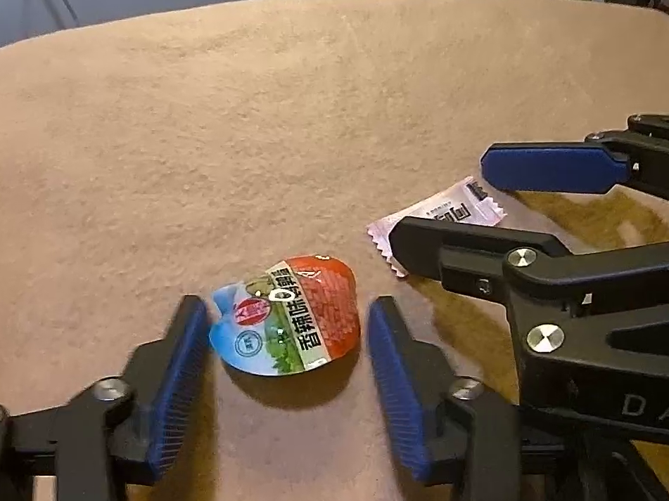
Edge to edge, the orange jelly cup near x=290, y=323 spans 40 millimeters.
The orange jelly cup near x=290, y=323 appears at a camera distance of 104 millimeters.
